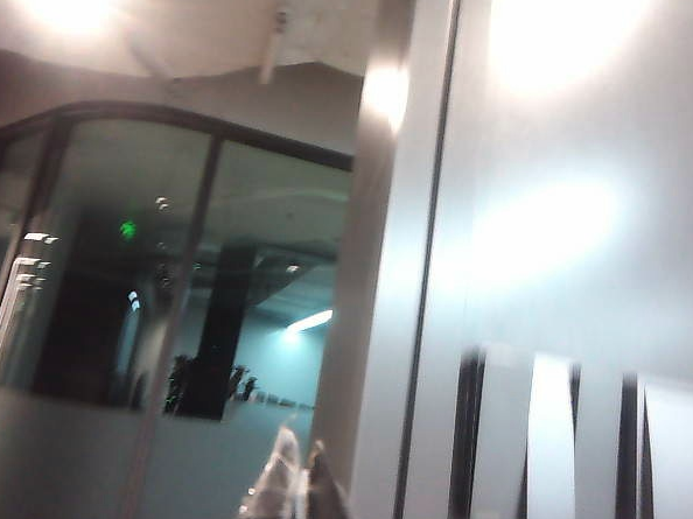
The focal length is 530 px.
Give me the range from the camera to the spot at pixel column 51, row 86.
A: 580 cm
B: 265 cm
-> B
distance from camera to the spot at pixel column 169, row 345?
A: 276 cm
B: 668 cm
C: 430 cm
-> A
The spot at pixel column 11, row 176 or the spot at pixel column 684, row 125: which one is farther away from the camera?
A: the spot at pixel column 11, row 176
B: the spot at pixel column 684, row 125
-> A
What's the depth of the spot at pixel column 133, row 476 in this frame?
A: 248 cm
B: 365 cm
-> A
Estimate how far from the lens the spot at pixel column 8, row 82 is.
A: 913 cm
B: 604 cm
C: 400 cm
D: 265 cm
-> D
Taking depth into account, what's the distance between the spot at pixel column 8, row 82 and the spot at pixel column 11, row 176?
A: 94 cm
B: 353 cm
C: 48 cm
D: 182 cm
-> C
